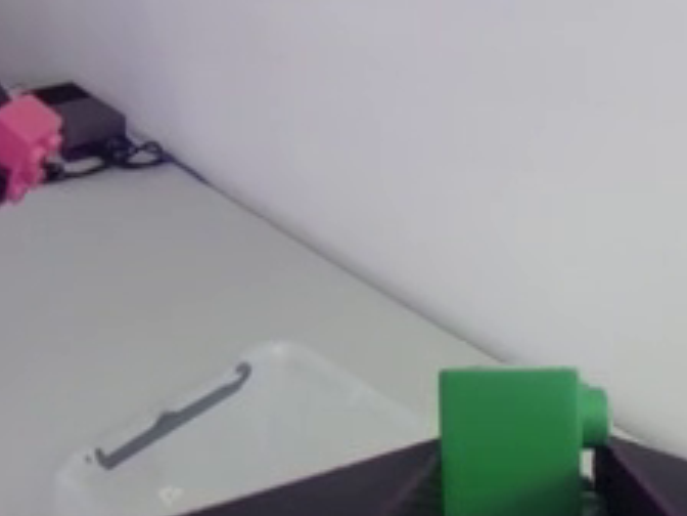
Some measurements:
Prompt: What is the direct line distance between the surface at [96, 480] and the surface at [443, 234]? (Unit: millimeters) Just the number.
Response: 501

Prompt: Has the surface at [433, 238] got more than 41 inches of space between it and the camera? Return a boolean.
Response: False

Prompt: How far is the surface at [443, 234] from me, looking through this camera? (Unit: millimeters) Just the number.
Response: 763

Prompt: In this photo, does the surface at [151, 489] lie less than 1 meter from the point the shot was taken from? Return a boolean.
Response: True

